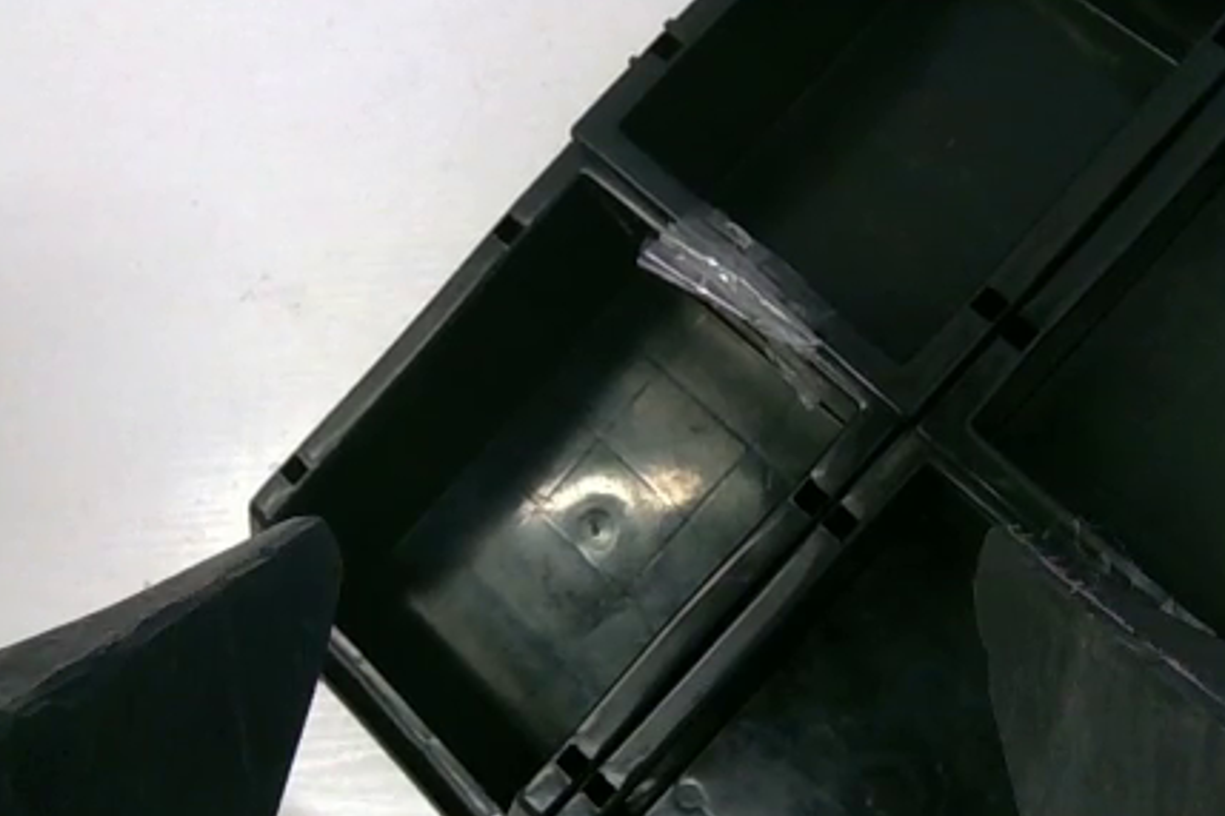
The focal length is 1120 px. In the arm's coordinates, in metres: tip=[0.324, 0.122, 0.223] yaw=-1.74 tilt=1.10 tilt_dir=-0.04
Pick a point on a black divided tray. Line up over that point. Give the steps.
Black divided tray: pixel (441, 320)
Spot straight below the gripper: (805, 599)
Offset right in the picture ≈ -0.096 m
Offset up in the picture ≈ 0.076 m
Picture right, in the arm's axes = (cos(yaw), sin(yaw)) = (cos(-1.74), sin(-1.74)) = (-0.168, -0.986)
Picture up, in the arm's axes = (-sin(yaw), cos(yaw)) = (0.986, -0.168)
Move = offset right × picture right + offset up × picture up = -0.096 × (-0.168, -0.986) + 0.076 × (0.986, -0.168) = (0.091, 0.082) m
Target = tip + move = (0.324, 0.122) + (0.091, 0.082) = (0.415, 0.204) m
Length of the move = √(0.091² + 0.082²) = 0.122 m
Lined up before the move (within 0.02 m)? 0.122 ≥ 0.02, so no
